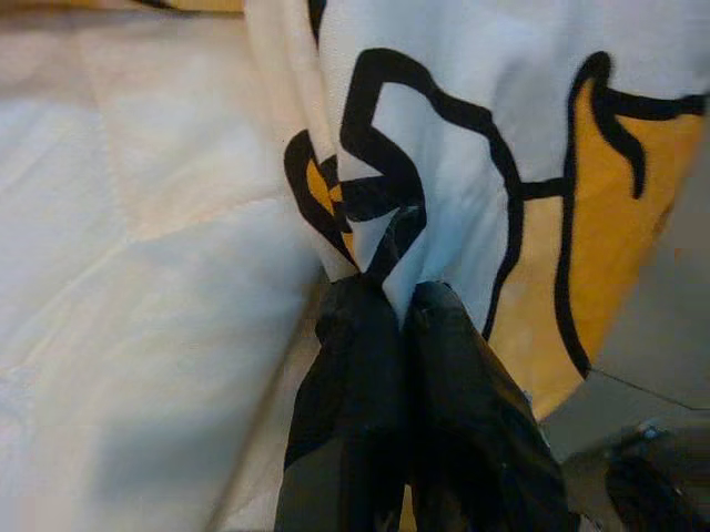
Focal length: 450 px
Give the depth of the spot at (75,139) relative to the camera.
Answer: 4.1 in
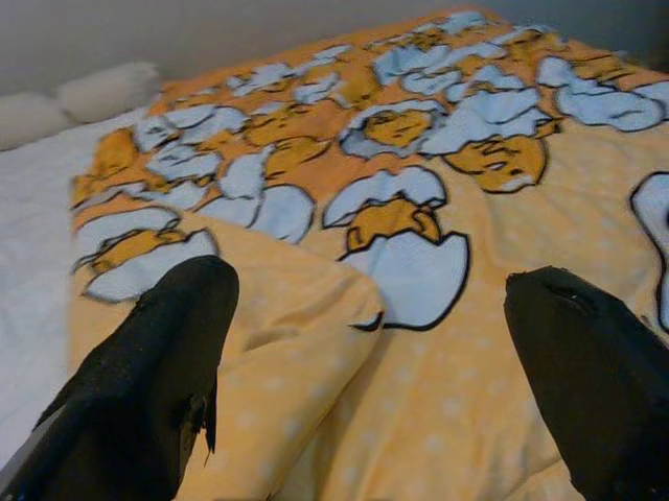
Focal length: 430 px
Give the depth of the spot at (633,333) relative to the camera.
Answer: 2.7 in
